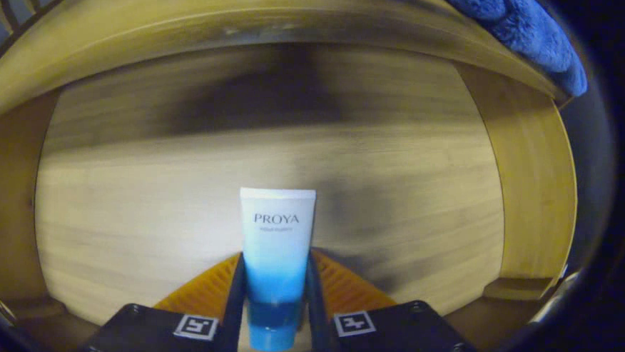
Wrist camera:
- Which lies at a shorter distance from the camera: pixel (418, 77) or pixel (102, 226)?
- Pixel (102, 226) sits closer.
- what depth is pixel (455, 159) at
Report lengths in centimetres. Roughly is fine.
- About 20cm.
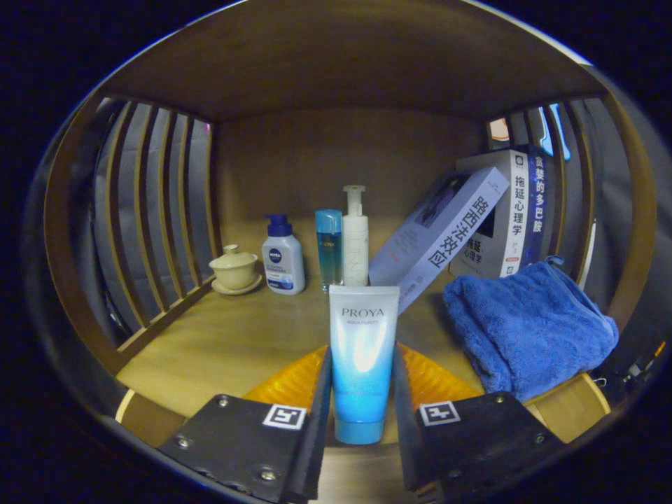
- Which lies at a shorter distance from the camera: pixel (510, 360) or pixel (498, 281)?
- Pixel (510, 360) sits closer.
- what depth is pixel (523, 248) at
Report lengths in centimetres. Roughly is fine.
- About 23cm.
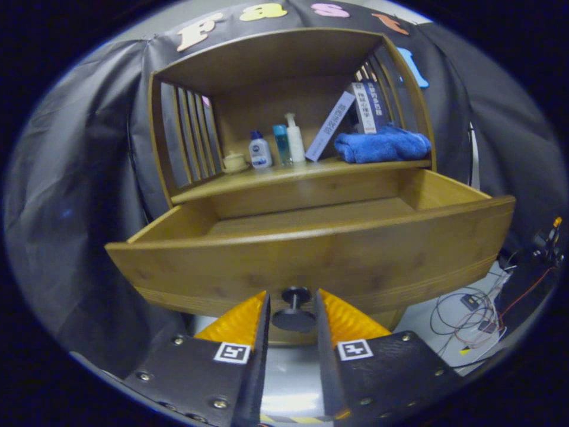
- Which lies at a shorter distance from the camera: pixel (301, 257) or pixel (219, 191)?
- Pixel (301, 257) sits closer.
- what depth is pixel (261, 217) at
Report lengths in centimetres. Roughly is fine.
- About 47cm.
